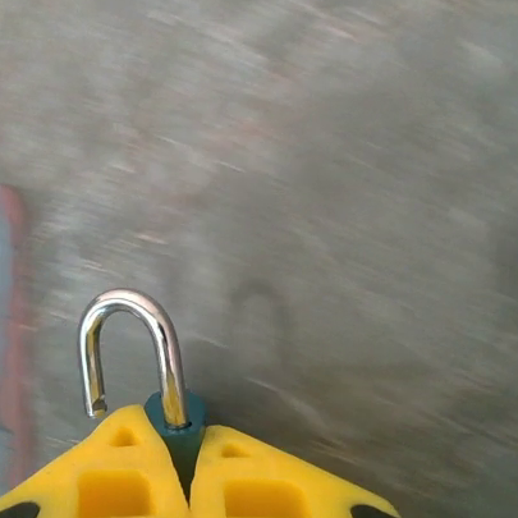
The end effector reaches the silver shackle at [122, 299] with its fingertips after moving 14 mm left, 25 mm up and 12 mm forward.
